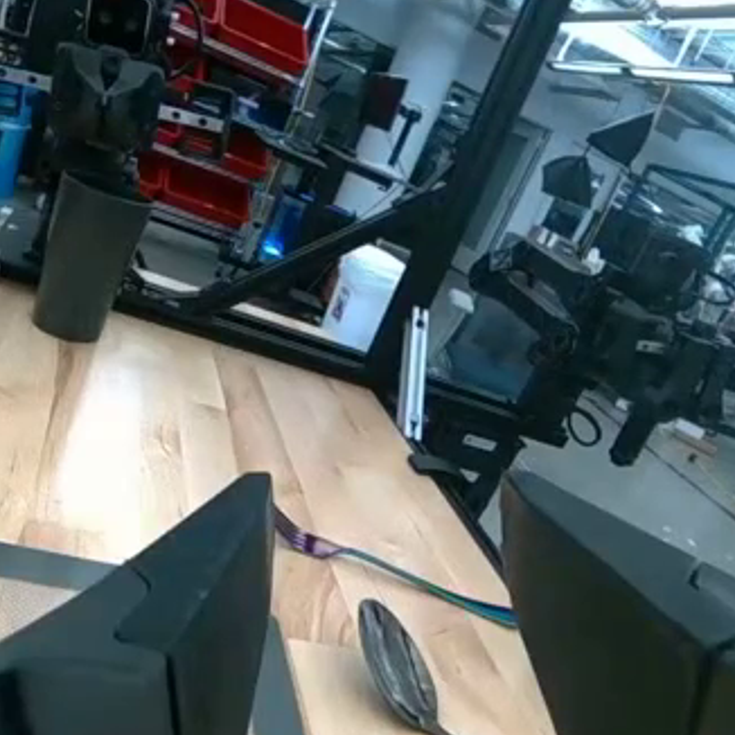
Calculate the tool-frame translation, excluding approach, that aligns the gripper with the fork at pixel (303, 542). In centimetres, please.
The sideways and vertical offset from the gripper's axis to the fork at pixel (303, 542) is 2.6 centimetres to the left and 20.2 centimetres down.
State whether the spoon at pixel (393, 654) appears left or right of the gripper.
The spoon at pixel (393, 654)? right.
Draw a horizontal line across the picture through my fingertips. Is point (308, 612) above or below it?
In the picture, point (308, 612) is below the fingertips.
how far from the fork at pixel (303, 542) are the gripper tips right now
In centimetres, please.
37.4 centimetres.
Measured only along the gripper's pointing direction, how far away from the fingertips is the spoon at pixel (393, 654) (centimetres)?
Still 20.8 centimetres.
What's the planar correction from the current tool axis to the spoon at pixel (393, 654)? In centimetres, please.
Shift 2.4 centimetres to the right and 20.3 centimetres down.
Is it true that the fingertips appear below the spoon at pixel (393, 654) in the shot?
No.
